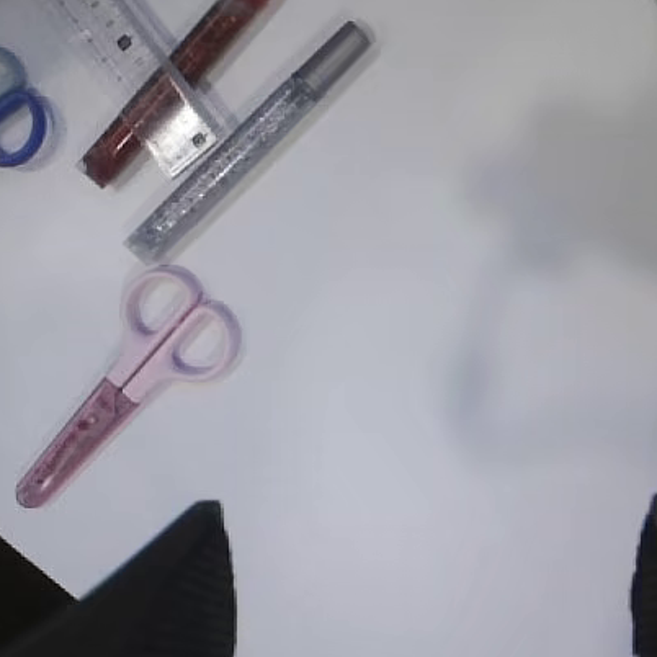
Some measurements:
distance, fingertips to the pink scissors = 25 cm
